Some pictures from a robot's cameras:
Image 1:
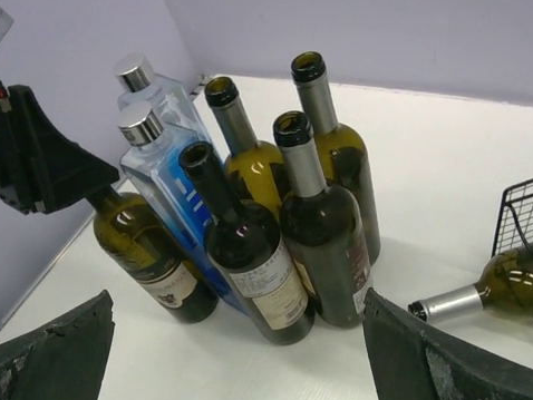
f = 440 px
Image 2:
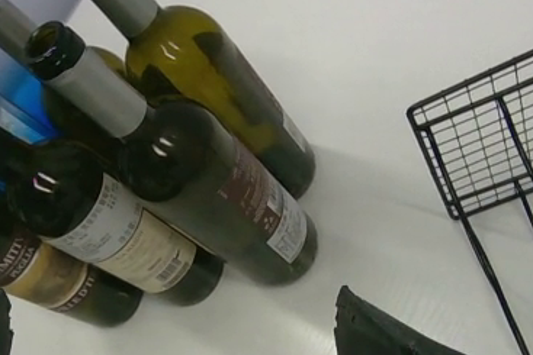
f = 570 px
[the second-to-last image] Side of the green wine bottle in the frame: right.
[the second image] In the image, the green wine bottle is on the left.
